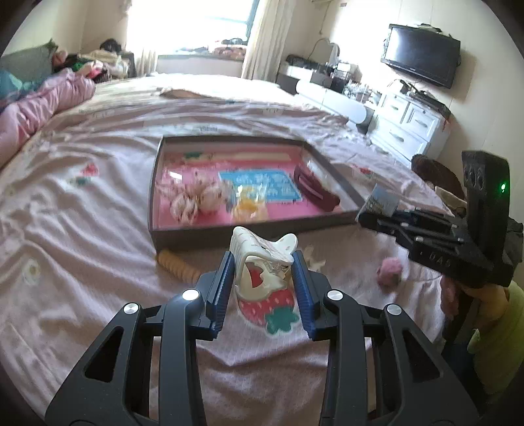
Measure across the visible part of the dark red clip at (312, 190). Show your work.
Real size ~ 3.6 cm
Opposite edges: (305, 198), (320, 182)
Size in the image = sqrt((320 - 305)**2 + (198 - 182)**2) = 22 px
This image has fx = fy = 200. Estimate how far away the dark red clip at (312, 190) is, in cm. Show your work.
Distance from the camera = focal length * real size / size in the image = 200 * 3.6 / 22 = 32.7 cm
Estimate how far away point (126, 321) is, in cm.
5.5
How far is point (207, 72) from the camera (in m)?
2.225
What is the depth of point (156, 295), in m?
0.148
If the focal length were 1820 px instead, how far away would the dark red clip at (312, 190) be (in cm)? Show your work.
Distance from the camera = focal length * real size / size in the image = 1820 * 3.6 / 22 = 297.8 cm
